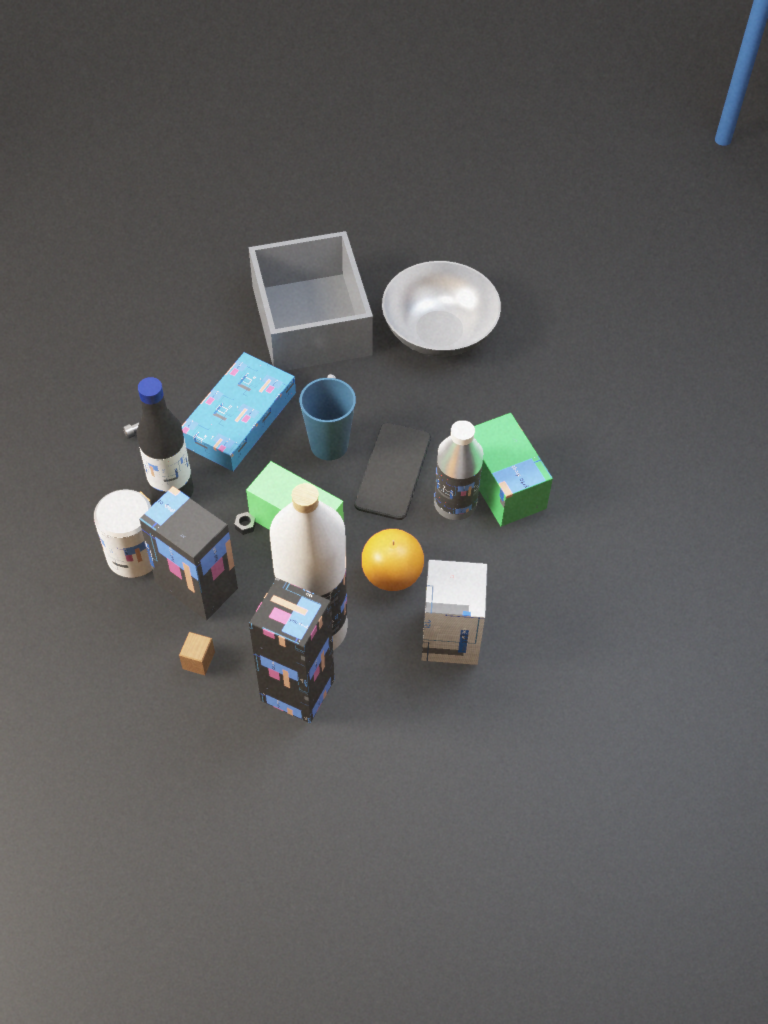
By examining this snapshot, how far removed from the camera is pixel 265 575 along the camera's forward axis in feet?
5.866

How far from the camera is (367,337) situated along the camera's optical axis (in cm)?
196.4

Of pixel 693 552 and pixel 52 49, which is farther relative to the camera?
pixel 52 49

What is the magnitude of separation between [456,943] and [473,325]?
0.930 metres

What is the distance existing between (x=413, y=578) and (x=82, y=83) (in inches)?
46.34

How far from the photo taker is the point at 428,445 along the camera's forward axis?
1.903 meters

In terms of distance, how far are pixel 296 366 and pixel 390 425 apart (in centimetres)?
17.9

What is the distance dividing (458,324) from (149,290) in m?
0.485

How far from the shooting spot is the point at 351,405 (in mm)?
1841

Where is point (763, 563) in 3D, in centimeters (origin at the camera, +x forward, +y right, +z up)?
(180.8, 51.8, -7.0)

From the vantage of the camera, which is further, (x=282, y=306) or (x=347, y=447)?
(x=282, y=306)

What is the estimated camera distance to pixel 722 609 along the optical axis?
1768mm

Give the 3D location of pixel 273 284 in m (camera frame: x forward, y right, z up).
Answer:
(2.068, -0.172, 0.355)

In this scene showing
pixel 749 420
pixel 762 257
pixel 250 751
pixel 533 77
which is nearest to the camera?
pixel 250 751

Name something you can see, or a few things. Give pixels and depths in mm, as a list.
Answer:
- bowl [441,308]: 2048 mm
- box [454,612]: 1612 mm

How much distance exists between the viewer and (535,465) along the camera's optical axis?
70.84 inches

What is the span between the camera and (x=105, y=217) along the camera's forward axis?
2.153 m

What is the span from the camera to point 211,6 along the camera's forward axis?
245.4cm
